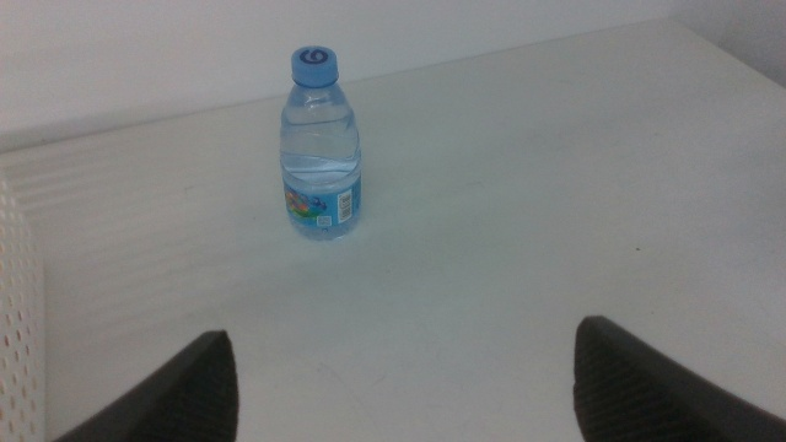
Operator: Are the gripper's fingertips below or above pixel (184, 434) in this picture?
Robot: above
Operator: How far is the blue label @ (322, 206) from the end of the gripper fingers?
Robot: ~13.5 in
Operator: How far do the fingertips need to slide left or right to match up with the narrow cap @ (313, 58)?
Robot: left 2.3 in
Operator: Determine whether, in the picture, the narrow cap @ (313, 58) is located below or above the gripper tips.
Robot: above
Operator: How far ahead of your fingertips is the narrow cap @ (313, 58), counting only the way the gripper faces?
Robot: ~12.3 in
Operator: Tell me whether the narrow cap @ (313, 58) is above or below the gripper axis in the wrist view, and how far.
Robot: up 1.3 in
